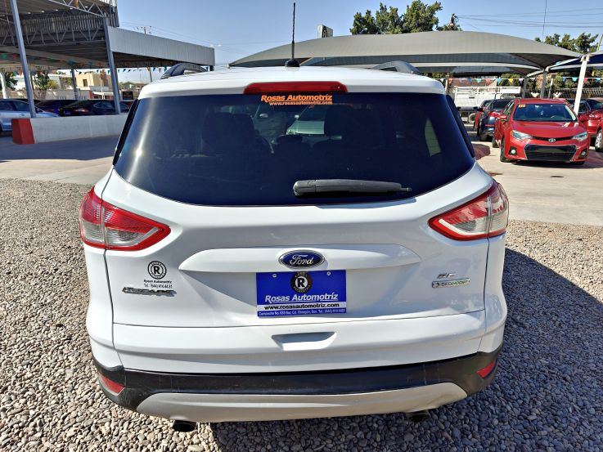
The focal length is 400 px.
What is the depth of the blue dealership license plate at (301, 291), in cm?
136.2
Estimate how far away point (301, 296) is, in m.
1.36
